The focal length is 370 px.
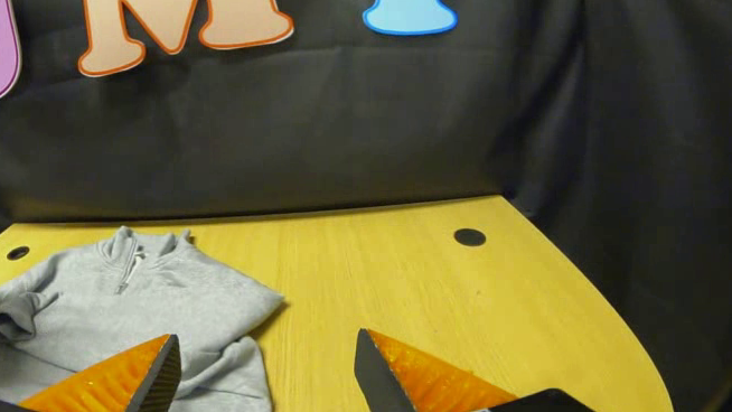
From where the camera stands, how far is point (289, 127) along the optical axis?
58.0 cm

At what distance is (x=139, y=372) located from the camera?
0.097 m

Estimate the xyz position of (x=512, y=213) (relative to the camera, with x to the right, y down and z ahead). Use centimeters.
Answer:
(28.4, 1.8, 65.4)

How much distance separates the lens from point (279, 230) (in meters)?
0.601

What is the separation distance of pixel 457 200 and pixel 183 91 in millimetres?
556

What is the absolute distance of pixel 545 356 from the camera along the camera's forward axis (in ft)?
1.117

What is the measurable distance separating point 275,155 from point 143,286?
32.9cm

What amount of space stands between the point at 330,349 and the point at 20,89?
0.716 meters

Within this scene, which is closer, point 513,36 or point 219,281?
point 219,281

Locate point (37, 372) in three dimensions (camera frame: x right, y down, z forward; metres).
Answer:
(-0.346, 0.230, 0.236)

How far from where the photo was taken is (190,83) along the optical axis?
1.663ft

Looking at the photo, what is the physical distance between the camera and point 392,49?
56.2 cm

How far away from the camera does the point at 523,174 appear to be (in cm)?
74.1

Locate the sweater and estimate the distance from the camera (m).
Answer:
(129,316), 0.341 m

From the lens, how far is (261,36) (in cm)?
50.2

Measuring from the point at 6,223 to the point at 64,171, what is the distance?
27.6 centimetres

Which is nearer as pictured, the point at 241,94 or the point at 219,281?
the point at 219,281

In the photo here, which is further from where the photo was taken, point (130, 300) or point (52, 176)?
point (52, 176)
